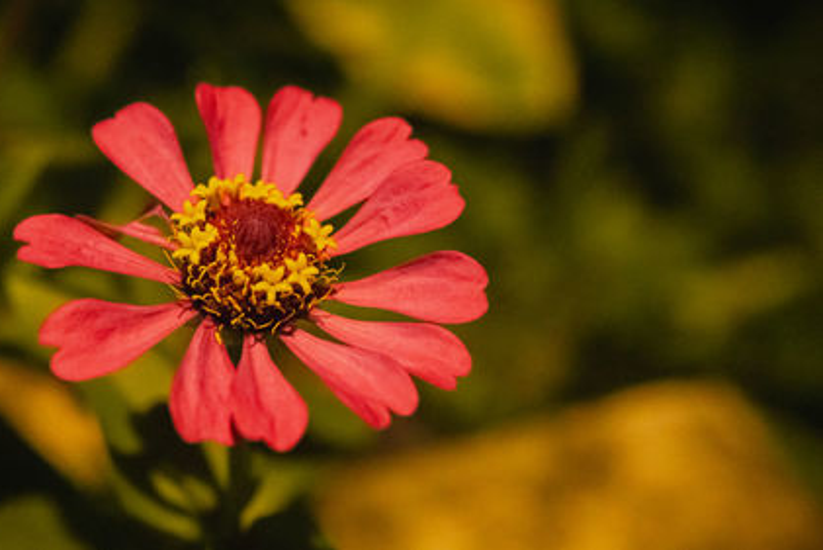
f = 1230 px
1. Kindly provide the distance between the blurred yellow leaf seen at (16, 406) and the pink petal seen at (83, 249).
2.8 inches
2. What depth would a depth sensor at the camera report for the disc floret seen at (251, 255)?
5.6 inches
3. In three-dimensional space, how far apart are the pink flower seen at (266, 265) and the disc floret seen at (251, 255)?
0.1 inches
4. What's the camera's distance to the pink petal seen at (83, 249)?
5.1 inches
